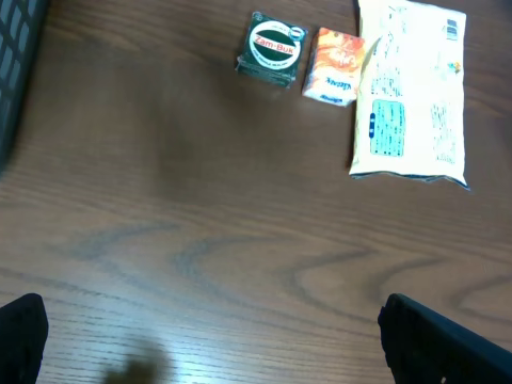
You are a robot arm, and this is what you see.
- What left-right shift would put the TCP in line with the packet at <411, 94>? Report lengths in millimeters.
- 212 mm right.
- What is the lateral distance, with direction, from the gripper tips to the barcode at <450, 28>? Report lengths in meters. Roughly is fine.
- 0.26 m right.
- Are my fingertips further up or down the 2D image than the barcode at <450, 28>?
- Down.
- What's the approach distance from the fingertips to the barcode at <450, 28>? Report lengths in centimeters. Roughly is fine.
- Approximately 35 cm.
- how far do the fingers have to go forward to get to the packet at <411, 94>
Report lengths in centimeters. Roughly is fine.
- Approximately 30 cm.
